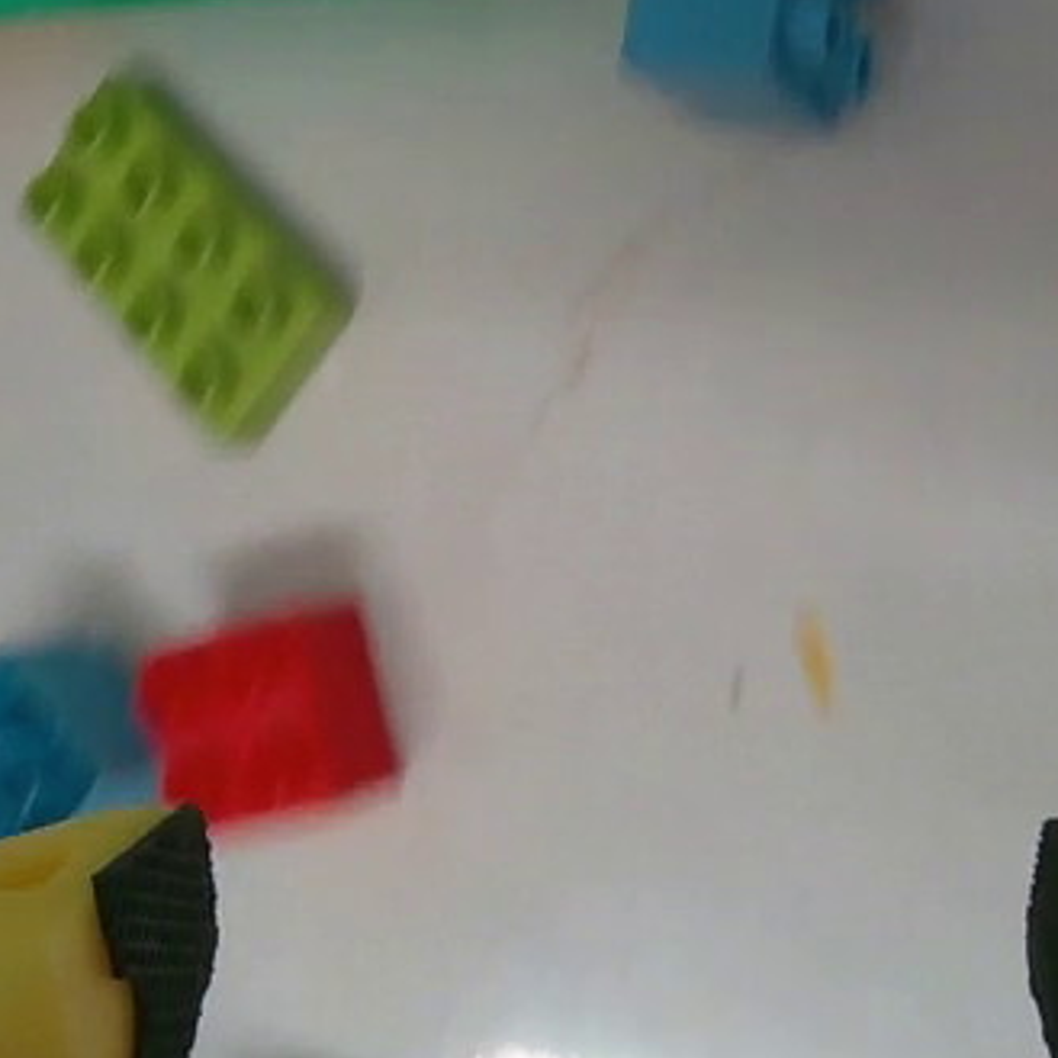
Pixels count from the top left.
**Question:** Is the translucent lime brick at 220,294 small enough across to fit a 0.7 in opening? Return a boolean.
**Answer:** false

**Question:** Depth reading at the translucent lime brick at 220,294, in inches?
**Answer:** 8.2 in

